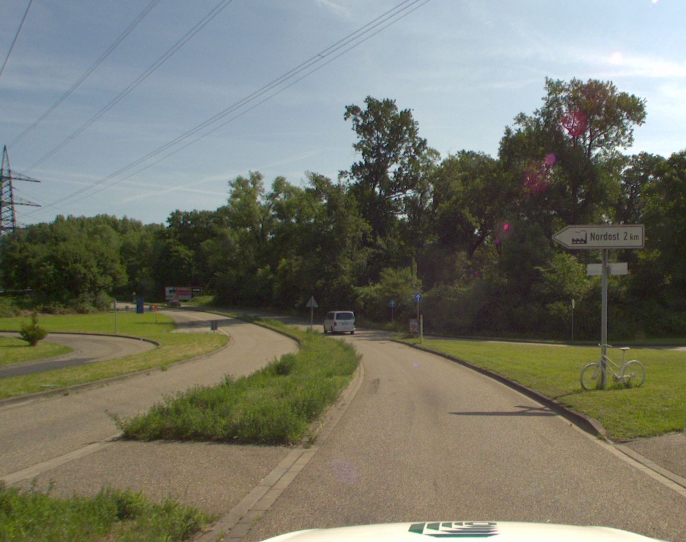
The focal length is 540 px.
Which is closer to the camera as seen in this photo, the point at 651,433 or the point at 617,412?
the point at 651,433

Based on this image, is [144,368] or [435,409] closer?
[435,409]

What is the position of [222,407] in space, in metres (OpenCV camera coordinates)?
(-1.67, 1.99, 8.25)

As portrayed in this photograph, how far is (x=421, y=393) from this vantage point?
12.6m

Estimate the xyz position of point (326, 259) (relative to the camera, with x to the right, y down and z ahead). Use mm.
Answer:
(-1340, -1290, 71188)

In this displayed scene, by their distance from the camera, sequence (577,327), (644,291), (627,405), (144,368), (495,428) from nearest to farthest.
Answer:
(495,428), (627,405), (144,368), (577,327), (644,291)

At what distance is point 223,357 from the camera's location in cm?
2741

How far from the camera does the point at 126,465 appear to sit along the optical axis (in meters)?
6.30

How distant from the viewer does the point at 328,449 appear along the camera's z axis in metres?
7.04

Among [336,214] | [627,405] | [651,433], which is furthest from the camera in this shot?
[336,214]

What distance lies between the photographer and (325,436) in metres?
7.83

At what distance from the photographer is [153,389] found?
1440 centimetres

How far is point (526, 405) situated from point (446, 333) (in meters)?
37.1

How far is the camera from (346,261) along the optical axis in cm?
6882

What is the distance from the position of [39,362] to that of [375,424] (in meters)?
23.4

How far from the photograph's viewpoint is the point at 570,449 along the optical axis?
6529 mm

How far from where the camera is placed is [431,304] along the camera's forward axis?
5073 cm

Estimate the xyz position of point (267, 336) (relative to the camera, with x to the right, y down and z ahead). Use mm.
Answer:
(-5813, 5525, 47077)

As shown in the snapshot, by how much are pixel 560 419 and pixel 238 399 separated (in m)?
5.47

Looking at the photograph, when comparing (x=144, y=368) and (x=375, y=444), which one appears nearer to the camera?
(x=375, y=444)

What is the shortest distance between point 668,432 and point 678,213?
134 feet

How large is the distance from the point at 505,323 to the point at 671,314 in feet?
42.7

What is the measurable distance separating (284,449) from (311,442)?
1.26 feet
